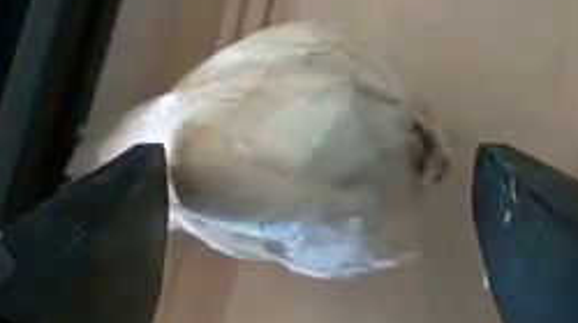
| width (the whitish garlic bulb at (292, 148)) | 4 centimetres. |
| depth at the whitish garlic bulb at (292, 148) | 11 centimetres. |
